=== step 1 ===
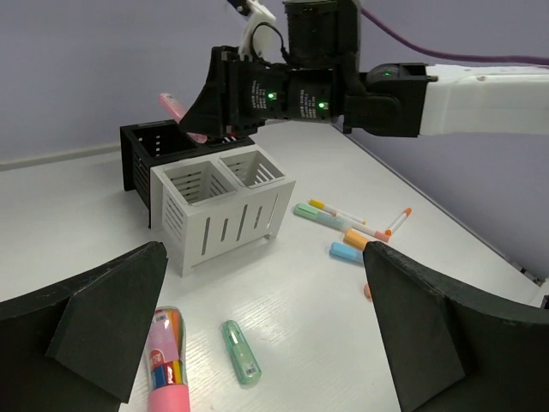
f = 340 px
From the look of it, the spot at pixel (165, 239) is 0.54 meters from the camera.
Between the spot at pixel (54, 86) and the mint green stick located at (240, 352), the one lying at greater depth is the spot at pixel (54, 86).
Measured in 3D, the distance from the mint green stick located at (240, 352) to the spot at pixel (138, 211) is 0.30 meters.
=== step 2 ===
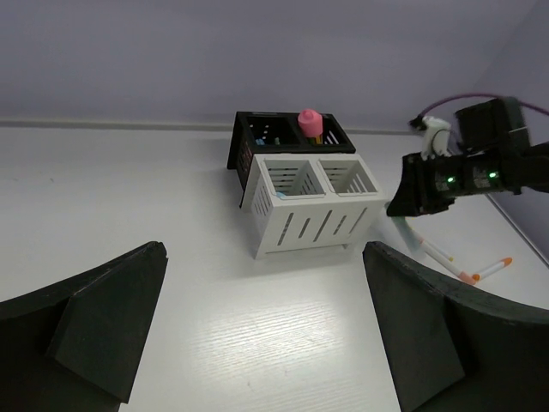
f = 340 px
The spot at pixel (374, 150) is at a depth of 0.83 meters.
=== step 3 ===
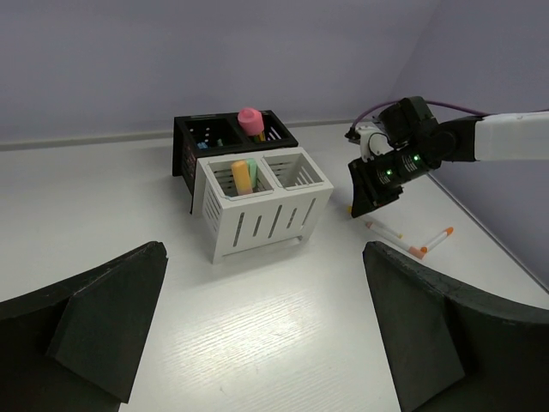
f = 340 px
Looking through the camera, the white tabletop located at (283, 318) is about 0.50 meters away.
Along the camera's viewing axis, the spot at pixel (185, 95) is 0.71 meters out.
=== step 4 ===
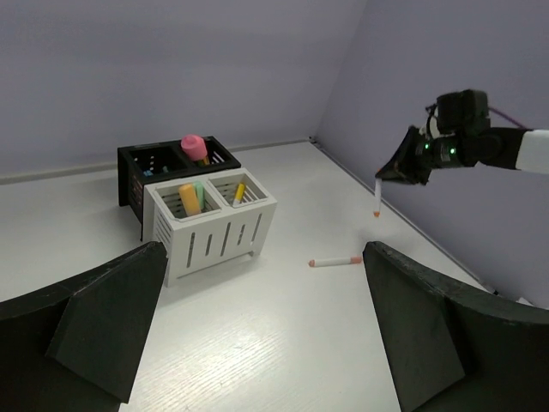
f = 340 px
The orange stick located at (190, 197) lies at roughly 0.51 meters from the camera.
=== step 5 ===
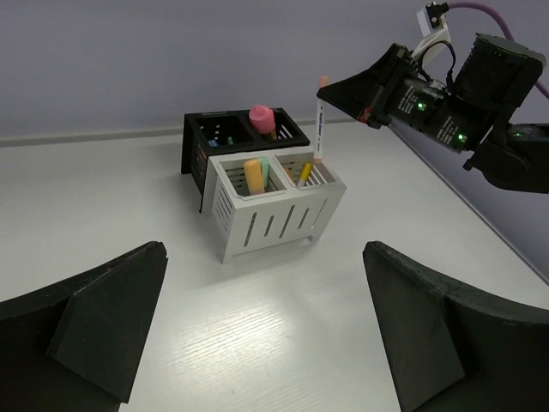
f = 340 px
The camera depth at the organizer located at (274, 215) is 0.48 meters.
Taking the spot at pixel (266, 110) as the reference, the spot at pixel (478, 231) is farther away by 0.18 meters.
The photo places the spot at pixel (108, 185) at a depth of 0.57 meters.
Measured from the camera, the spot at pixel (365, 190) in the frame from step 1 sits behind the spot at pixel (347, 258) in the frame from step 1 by 0.18 meters.
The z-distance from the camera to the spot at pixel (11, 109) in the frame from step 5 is 0.58 meters.
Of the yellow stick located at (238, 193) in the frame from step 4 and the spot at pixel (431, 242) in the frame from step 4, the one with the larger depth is the spot at pixel (431, 242) in the frame from step 4.
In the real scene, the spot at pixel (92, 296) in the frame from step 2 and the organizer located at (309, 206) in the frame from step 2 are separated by 0.38 meters, point to point.
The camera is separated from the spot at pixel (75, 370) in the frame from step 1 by 0.08 meters.
